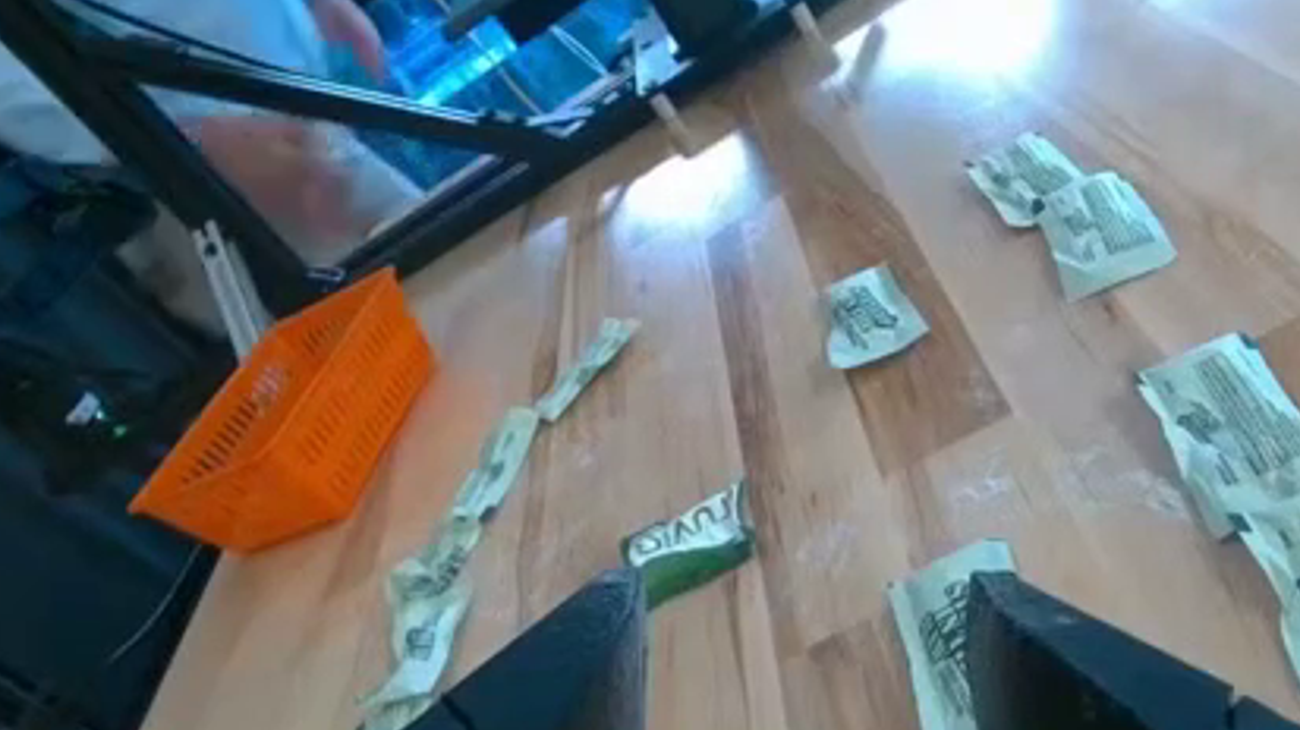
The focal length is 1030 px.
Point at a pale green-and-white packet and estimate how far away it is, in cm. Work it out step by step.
Pixel: (1248, 445)
Opposite edges: (1176, 458), (1289, 397)
Size in pixels = √((1289 − 1176)² + (458 − 397)²) = 128 px
Physical size ≈ 3.1 cm
Depth = focal length × physical size ÷ size in pixels = 1030 × 3.1 ÷ 128 = 24.9 cm
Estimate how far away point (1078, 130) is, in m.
0.394
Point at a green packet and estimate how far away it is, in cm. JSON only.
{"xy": [687, 545], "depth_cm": 33.1}
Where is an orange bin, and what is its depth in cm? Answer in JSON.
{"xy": [259, 476], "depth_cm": 47.5}
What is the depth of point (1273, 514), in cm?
23.0
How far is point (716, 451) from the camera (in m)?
0.370
